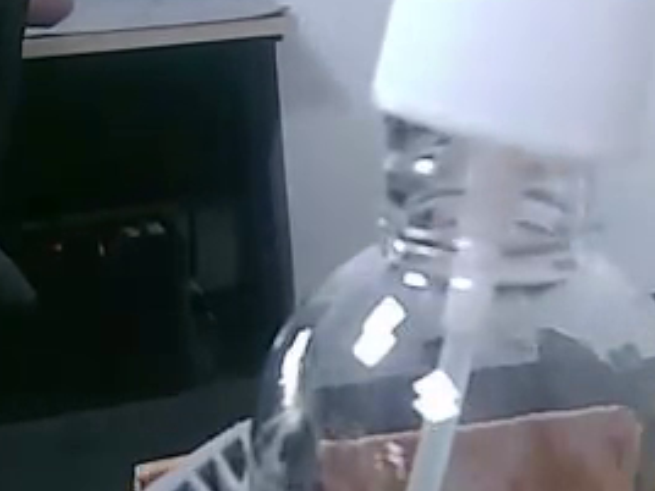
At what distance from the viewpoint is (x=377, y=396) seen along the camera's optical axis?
0.321ft

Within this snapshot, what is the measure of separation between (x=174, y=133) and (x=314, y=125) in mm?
270

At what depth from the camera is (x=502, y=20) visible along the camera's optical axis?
8.8cm

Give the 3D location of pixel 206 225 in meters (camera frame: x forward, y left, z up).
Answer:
(1.814, 0.192, 0.032)

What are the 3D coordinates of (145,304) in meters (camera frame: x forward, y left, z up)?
(1.721, 0.271, -0.088)

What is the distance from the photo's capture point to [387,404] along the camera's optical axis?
0.097 m

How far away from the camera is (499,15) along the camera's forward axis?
8.8cm

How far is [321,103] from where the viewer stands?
189.8cm

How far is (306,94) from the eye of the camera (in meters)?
1.910

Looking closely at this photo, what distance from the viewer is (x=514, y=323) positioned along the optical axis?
0.316 ft

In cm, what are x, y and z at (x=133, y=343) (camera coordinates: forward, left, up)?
(171.8, 28.8, -14.6)

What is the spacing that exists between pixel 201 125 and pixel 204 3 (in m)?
0.194

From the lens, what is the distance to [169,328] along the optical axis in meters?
1.710

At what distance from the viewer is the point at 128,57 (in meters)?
1.700
